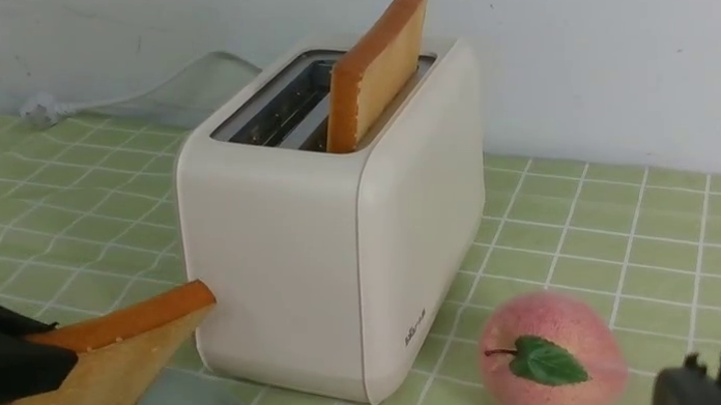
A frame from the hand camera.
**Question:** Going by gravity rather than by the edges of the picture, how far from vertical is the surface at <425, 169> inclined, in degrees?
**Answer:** 1°

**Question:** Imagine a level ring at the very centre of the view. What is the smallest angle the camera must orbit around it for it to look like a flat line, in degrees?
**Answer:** 29°

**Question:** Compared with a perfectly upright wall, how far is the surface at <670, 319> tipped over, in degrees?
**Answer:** 90°

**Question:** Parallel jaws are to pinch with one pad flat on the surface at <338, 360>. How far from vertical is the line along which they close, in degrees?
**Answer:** 88°

